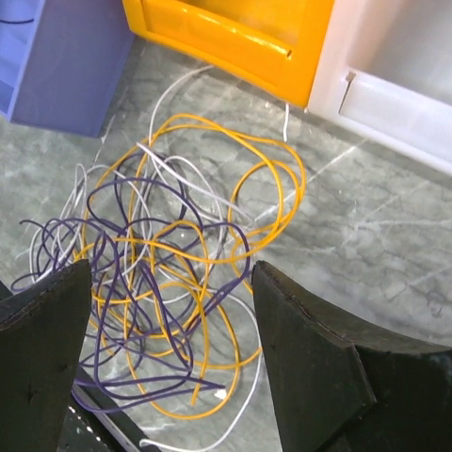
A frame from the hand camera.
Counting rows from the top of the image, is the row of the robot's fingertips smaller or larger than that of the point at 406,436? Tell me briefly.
The row number is smaller for the robot's fingertips.

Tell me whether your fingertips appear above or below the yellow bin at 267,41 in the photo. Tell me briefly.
In the photo, the fingertips are below the yellow bin at 267,41.

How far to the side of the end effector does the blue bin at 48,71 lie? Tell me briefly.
Maybe 3.0 inches to the left.

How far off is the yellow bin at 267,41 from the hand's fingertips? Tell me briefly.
The yellow bin at 267,41 is 4.5 inches away.

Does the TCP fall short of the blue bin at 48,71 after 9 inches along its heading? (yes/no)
No

